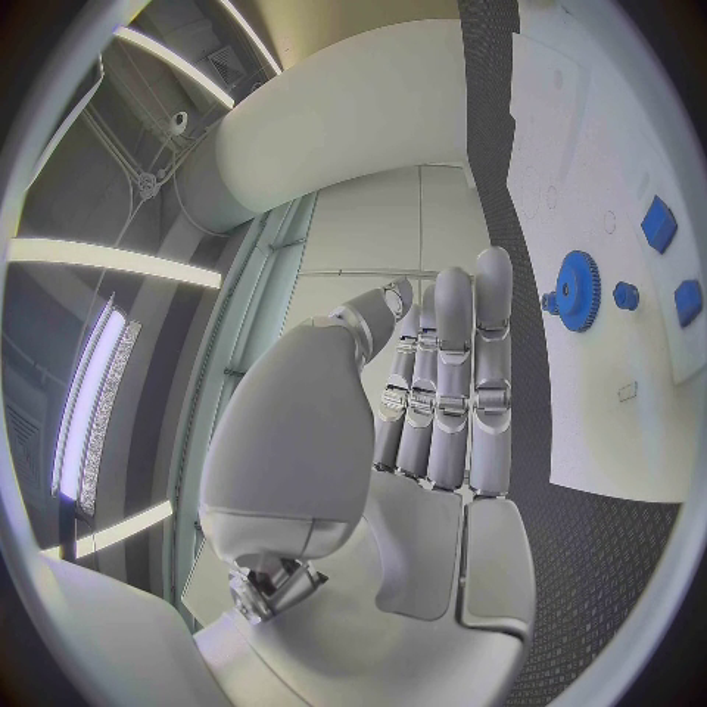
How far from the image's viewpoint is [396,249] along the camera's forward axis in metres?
1.24

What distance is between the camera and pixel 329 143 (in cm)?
88.6

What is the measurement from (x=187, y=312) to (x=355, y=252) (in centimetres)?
171.9

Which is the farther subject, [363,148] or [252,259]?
[252,259]

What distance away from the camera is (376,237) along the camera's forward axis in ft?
4.28

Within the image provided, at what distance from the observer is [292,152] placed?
0.95m

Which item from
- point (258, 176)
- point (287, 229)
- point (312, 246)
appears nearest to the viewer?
point (258, 176)

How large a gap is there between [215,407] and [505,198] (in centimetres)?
229.7

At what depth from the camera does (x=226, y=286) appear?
5.104ft

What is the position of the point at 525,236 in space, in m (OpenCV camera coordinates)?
(0.254, -0.144, 0.218)

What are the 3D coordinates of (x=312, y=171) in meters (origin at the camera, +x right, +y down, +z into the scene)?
(-0.273, -0.934, 1.053)

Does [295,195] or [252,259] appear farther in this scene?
[252,259]

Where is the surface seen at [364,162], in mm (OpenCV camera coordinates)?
(48, -896, 961)

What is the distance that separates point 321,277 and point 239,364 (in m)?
1.09

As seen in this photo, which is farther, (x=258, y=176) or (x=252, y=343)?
(x=252, y=343)

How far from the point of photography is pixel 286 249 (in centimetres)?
185.7

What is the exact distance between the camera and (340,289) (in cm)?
130.8

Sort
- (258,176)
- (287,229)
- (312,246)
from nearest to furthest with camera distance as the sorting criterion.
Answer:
(258,176)
(312,246)
(287,229)

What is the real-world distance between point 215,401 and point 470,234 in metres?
2.43

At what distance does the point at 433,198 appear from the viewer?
1.22m

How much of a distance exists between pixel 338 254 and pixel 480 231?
995mm

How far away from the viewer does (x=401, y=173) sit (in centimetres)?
135.7

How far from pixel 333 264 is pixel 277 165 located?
680 mm
